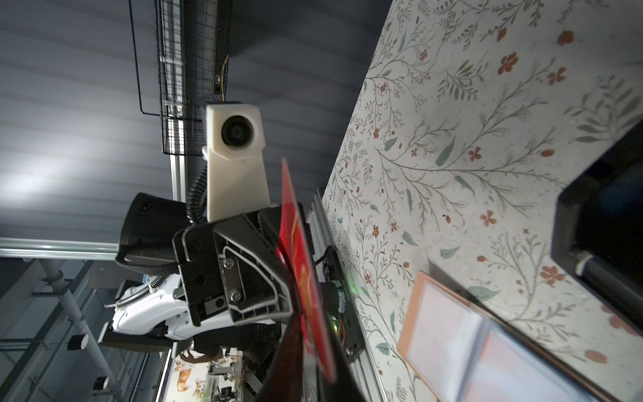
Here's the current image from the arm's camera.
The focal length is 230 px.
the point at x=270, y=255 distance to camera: 118 millimeters.
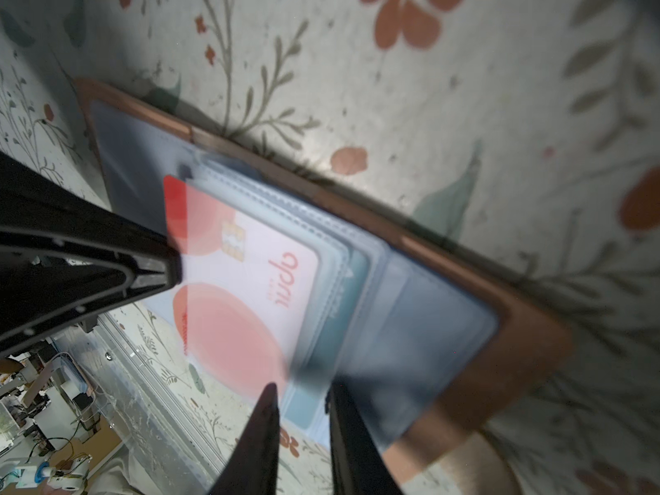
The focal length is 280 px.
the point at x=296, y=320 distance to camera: 82 millimeters.
